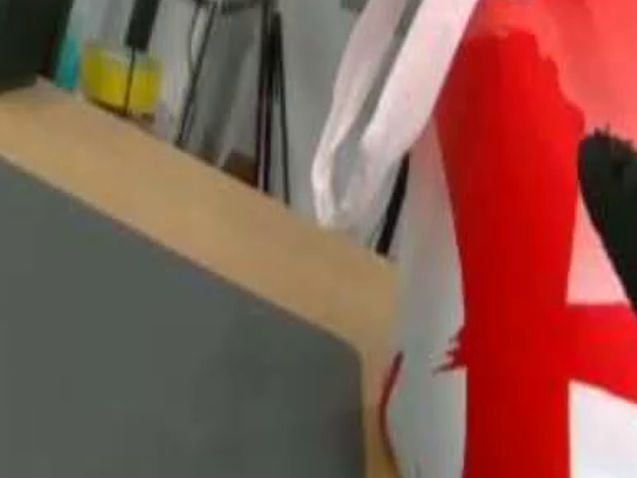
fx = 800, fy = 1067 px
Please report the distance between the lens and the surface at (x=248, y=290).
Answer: 634 mm
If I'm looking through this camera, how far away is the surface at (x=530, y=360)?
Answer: 322 mm
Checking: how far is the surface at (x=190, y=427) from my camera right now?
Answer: 461 mm
